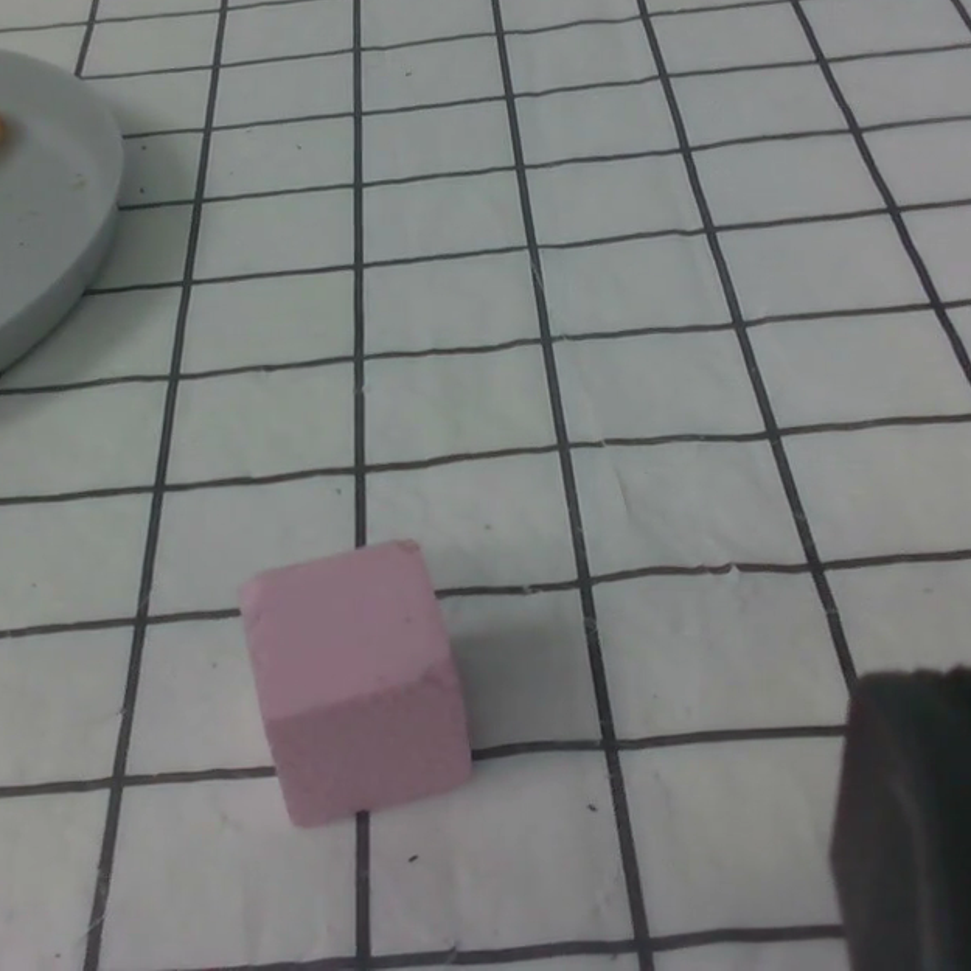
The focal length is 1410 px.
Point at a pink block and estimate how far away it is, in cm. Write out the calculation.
Position in the image: (341, 616)
Endpoints: (325, 558), (387, 806)
Apparent size = √((387 - 325)² + (806 - 558)²) = 256 px
Real size ≈ 4.7 cm
Depth = focal length · real size / apparent size = 1410 · 4.7 / 256 = 25.9 cm
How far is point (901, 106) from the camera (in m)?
0.41
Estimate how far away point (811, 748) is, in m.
0.26
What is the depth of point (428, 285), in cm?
37.6
